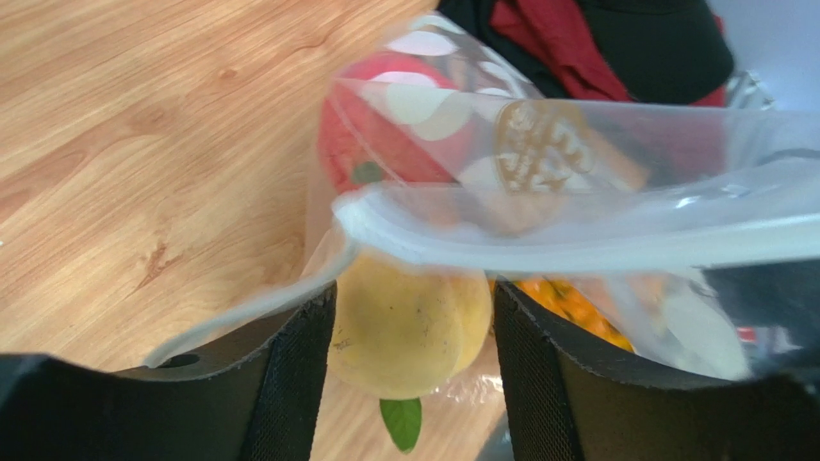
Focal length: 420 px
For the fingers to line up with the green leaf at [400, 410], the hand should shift 0.8 cm to the left.
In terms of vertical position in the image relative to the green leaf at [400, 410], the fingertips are further up.
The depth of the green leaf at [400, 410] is 22.4 cm.
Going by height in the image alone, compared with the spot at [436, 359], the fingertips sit higher.
